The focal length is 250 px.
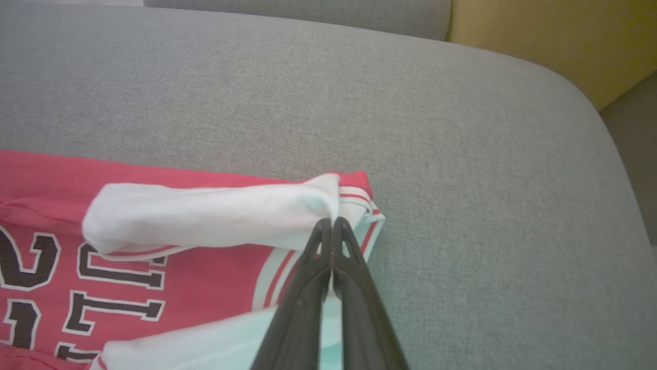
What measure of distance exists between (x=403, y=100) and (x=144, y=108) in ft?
0.77

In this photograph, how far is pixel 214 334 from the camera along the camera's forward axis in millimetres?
140

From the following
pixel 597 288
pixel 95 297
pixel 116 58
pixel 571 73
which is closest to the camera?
pixel 95 297

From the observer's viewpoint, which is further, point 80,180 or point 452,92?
point 452,92

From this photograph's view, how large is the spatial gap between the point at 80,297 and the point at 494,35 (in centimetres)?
56.9

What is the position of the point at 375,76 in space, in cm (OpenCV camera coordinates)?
(4.7, -13.0, 25.3)

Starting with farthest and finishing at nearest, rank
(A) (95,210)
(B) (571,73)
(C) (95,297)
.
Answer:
(B) (571,73) > (C) (95,297) > (A) (95,210)

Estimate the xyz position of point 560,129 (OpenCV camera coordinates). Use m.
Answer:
(0.234, -0.077, 0.247)

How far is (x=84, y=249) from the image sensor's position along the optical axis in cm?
16.2

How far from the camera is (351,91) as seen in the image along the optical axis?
0.24 metres

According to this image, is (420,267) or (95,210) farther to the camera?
(420,267)

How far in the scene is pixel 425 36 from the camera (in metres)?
0.44

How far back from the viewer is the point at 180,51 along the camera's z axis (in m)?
0.25

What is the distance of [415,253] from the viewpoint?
184 mm

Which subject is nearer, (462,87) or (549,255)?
(549,255)

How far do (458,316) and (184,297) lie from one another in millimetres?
181

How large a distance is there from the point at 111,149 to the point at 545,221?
358mm

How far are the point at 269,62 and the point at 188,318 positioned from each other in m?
0.23

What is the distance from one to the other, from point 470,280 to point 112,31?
1.407 ft

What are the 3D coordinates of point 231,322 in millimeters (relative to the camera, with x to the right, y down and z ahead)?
(-56, 67, 144)

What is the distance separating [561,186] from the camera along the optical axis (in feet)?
0.71

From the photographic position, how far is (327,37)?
0.923 feet

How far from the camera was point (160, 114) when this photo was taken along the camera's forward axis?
0.703 feet
